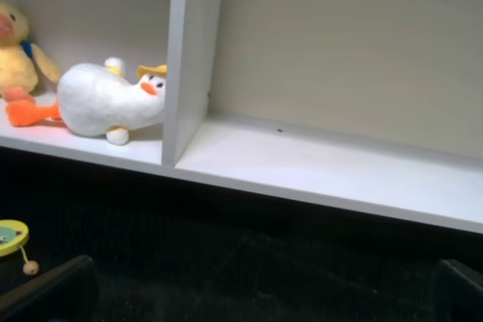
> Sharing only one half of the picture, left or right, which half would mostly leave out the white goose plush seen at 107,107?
right
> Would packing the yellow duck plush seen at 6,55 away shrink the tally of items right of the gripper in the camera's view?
no
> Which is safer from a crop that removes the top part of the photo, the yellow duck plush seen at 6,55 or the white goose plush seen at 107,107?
the white goose plush
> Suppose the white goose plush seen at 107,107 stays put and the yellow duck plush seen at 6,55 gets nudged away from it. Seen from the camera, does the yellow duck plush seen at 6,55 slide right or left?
left
